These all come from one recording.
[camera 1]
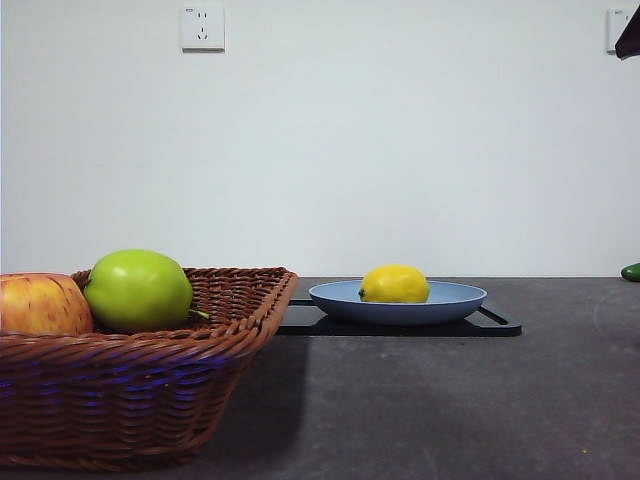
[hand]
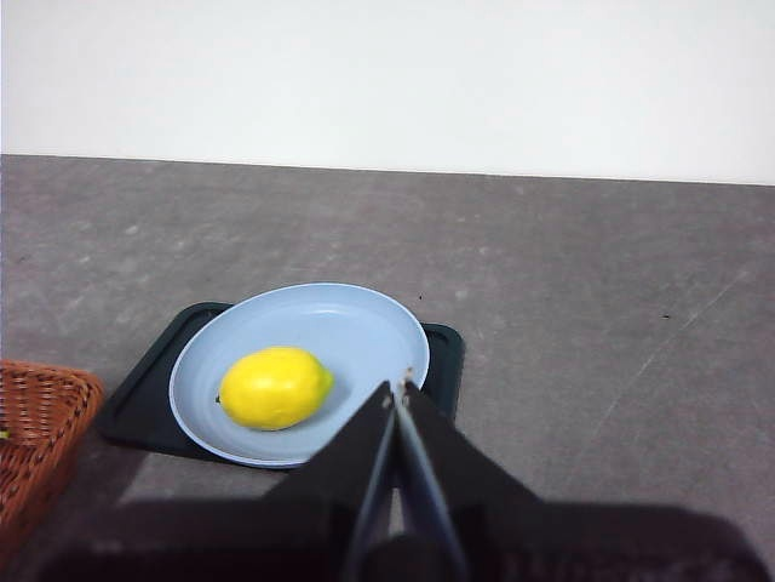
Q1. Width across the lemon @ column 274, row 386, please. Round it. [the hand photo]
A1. 3 inches

